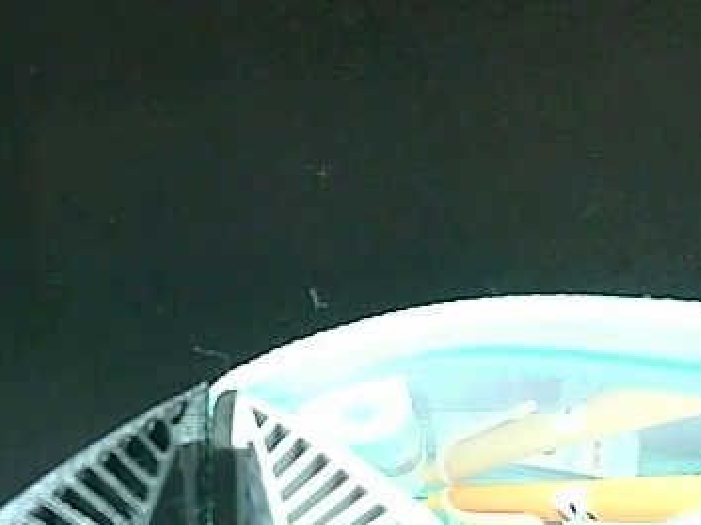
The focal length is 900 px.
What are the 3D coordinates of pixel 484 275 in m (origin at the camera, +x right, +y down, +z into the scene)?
(0.040, 0.004, 0.273)

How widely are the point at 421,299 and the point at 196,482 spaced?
14.9 centimetres

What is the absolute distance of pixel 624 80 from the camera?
276 mm

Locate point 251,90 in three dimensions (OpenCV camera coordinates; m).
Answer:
(-0.030, -0.053, 0.275)

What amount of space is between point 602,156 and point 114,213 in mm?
148

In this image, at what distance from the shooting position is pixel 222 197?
27.3 centimetres

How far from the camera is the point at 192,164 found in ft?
0.898

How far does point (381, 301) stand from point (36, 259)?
106mm

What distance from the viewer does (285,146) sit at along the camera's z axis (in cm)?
27.5

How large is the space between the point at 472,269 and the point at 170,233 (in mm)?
92

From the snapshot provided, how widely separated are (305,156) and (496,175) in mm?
58

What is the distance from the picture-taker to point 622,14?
278 millimetres

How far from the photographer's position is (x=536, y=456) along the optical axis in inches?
6.89

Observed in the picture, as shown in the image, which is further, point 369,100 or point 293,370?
point 369,100

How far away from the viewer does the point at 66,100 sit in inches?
10.81

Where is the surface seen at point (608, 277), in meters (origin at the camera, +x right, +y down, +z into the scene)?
(0.077, 0.005, 0.273)

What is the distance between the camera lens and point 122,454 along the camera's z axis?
0.404 feet

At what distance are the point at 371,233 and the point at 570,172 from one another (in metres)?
0.062

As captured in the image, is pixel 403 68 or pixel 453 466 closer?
pixel 453 466

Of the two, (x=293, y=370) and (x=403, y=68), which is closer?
(x=293, y=370)

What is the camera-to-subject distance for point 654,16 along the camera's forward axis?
0.910ft
